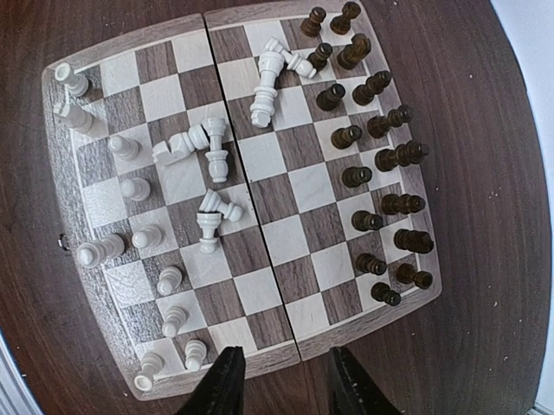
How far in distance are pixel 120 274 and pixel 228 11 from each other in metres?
0.217

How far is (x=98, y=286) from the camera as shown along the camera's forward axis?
18.1 cm

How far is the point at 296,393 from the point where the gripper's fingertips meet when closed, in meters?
0.190

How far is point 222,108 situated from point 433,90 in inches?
8.52

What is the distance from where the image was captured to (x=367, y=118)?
0.722ft

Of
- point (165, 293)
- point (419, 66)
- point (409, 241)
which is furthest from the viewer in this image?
point (419, 66)

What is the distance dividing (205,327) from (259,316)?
40mm

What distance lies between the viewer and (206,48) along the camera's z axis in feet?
0.638

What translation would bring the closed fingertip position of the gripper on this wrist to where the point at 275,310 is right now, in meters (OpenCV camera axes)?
(-0.006, 0.023, 0.114)

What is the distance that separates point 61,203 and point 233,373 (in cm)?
18.4

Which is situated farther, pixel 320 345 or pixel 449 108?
pixel 449 108

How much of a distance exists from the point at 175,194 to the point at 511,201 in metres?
0.372

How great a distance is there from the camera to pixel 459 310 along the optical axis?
27.2cm

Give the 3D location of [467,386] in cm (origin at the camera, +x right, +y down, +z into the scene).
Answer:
(24.7, 24.1, 28.3)

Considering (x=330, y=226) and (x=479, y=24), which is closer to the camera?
(x=330, y=226)

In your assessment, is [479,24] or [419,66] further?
[479,24]

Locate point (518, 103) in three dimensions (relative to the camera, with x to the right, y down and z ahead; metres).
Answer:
(0.328, -0.141, 0.296)

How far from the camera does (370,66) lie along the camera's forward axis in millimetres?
221

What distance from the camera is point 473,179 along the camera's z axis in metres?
0.274

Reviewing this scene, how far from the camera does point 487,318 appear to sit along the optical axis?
11.18 inches

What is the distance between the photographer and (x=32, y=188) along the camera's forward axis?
0.190 m

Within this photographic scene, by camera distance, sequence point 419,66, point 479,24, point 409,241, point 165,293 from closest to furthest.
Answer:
point 165,293 → point 409,241 → point 419,66 → point 479,24

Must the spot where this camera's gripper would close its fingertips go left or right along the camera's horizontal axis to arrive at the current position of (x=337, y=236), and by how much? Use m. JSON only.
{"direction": "right", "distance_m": 0.040}

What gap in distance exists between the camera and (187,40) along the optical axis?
0.191m

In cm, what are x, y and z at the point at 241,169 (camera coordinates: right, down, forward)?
(-2.7, -2.4, 20.1)

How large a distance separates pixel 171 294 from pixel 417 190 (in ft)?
0.690

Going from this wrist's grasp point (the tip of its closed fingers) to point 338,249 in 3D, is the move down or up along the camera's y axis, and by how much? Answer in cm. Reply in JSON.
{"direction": "up", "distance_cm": 2.2}
